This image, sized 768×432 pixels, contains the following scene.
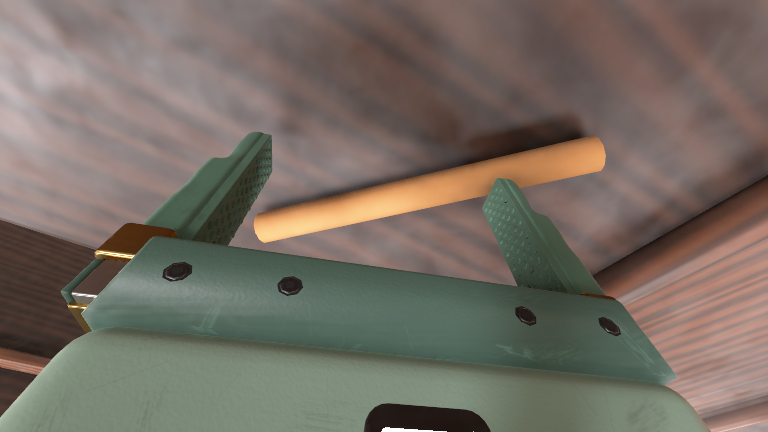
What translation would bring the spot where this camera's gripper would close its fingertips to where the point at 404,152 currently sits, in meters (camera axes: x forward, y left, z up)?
(0.023, -0.011, 0.016)

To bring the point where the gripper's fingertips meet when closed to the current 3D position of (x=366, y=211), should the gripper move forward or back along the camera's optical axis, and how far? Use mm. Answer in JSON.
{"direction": "forward", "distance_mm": 24}

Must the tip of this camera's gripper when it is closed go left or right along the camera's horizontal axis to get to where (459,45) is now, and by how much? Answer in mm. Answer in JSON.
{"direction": "right", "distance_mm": 35}

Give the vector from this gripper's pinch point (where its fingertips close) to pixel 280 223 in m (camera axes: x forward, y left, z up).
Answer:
(0.032, 0.064, -0.026)

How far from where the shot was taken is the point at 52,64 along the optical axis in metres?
0.148

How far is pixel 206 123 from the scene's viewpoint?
0.165 m

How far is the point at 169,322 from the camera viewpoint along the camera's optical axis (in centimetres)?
4.9

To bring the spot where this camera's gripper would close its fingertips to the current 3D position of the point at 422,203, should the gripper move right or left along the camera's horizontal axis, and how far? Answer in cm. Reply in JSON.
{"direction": "right", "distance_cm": 2.1}

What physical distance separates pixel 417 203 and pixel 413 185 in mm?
10

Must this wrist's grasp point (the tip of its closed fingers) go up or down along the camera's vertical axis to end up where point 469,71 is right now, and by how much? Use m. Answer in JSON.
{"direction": "up", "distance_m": 0.050}

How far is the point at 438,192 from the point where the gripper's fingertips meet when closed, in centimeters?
3.4

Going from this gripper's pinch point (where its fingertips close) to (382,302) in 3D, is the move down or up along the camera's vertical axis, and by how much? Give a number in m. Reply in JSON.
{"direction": "down", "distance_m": 0.038}

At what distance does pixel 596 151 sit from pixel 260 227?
192mm

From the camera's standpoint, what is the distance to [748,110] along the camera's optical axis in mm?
157

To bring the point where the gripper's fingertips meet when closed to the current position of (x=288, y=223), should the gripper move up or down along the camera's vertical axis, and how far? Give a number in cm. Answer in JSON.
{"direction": "down", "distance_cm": 2.6}

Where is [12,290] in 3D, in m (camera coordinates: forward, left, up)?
(0.908, 1.125, -0.226)

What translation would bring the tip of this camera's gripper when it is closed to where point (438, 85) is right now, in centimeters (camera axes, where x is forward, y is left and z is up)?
(0.1, -2.7, 4.5)

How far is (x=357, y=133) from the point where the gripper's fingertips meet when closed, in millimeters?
34

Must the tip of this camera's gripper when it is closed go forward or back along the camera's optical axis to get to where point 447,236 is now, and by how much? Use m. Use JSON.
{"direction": "forward", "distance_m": 0.060}

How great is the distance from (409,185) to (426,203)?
0.014 m
